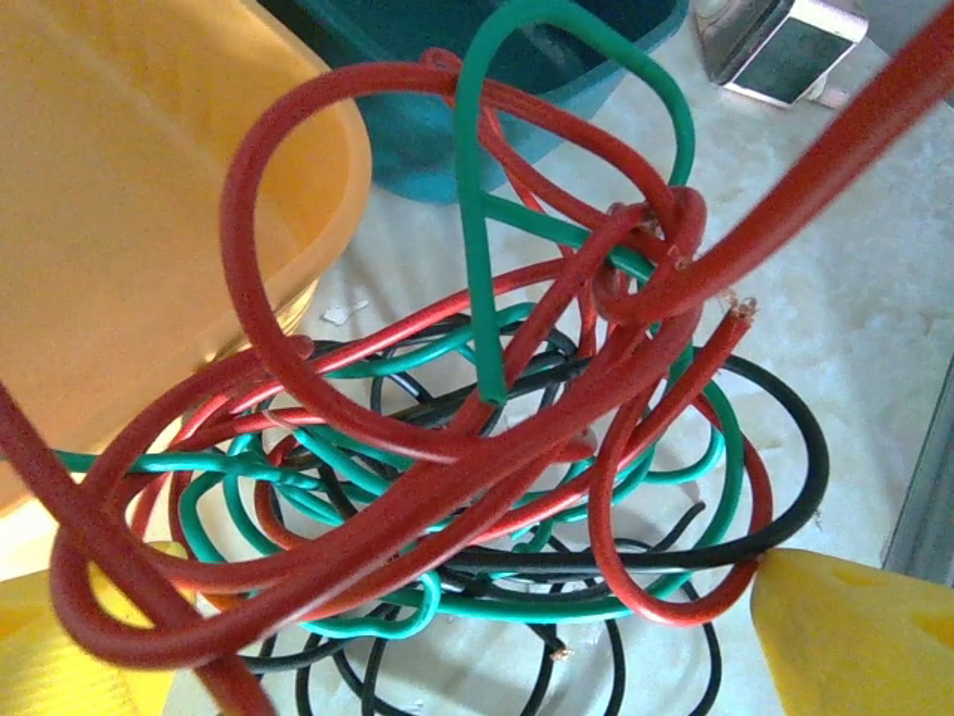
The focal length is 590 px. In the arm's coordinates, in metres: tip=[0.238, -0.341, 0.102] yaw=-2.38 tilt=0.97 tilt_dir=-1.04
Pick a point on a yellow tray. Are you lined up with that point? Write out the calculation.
Yellow tray: at (130, 103)
Where the gripper would land if lowered vertically: (439, 589)
Error right in the picture ≈ -0.100 m
Error up in the picture ≈ 0.160 m
Picture right, in the arm's axes = (cos(yaw), sin(yaw)) = (cos(-2.38), sin(-2.38)) = (-0.724, -0.690)
Picture up, in the arm's axes = (-sin(yaw), cos(yaw)) = (0.690, -0.724)
Move = error right * picture right + error up * picture up = -0.100 * (-0.724, -0.690) + 0.160 * (0.690, -0.724) = (0.183, -0.047) m
New position = tip + move = (0.238, -0.341) + (0.183, -0.047) = (0.421, -0.388) m
Distance to move = sqrt(0.183^2 + (-0.047)^2) = 0.189 m
Lined up (within 0.02 m)? 0.189 >= 0.02, so no
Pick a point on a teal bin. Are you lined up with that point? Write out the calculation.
Teal bin: at (541, 60)
Where the gripper would land if lowered vertically: (439, 589)
Error right in the picture ≈ 0.060 m
Error up in the picture ≈ 0.252 m
Picture right, in the arm's axes = (cos(yaw), sin(yaw)) = (cos(-2.38), sin(-2.38)) = (-0.724, -0.690)
Picture up, in the arm's axes = (-sin(yaw), cos(yaw)) = (0.690, -0.724)
Move = error right * picture right + error up * picture up = 0.060 * (-0.724, -0.690) + 0.252 * (0.690, -0.724) = (0.130, -0.224) m
New position = tip + move = (0.238, -0.341) + (0.130, -0.224) = (0.368, -0.565) m
Distance to move = sqrt(0.130^2 + (-0.224)^2) = 0.259 m
Lined up (within 0.02 m)? 0.259 >= 0.02, so no
